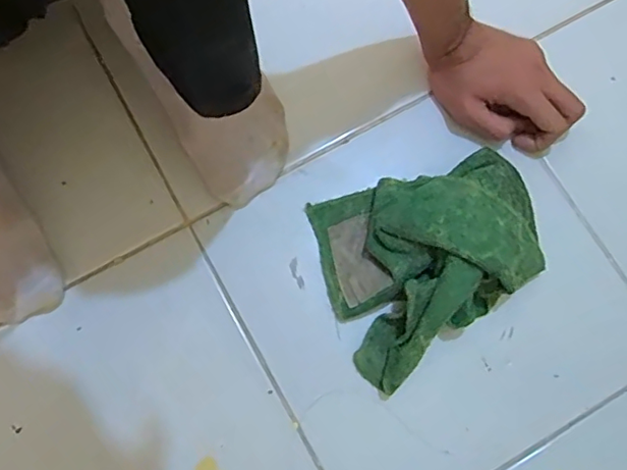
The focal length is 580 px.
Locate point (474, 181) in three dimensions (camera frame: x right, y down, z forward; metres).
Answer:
(0.130, -0.043, 0.465)

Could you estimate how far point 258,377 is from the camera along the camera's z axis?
0.468 meters

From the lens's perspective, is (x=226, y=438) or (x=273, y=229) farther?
(x=273, y=229)

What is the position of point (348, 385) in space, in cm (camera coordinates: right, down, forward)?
(2.8, 12.2, 46.6)

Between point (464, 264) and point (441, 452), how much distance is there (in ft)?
0.488

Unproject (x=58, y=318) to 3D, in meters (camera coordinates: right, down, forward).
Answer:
(-0.209, 0.069, 0.476)

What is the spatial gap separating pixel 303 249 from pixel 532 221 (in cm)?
19.2

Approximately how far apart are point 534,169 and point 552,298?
0.113 meters

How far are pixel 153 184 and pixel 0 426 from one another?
229 millimetres

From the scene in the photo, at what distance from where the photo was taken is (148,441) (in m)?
0.456

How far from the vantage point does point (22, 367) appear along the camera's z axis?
47.0 cm

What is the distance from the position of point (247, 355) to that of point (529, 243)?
9.60 inches

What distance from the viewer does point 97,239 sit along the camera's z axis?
493 millimetres

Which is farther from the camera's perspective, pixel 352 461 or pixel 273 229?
pixel 273 229

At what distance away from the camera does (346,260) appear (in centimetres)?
48.3

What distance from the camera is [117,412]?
18.23 inches

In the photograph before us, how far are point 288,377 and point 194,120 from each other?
0.735 feet

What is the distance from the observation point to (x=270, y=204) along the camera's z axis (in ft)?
1.664

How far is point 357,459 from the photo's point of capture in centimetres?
45.2

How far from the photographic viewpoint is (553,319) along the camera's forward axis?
0.474 m
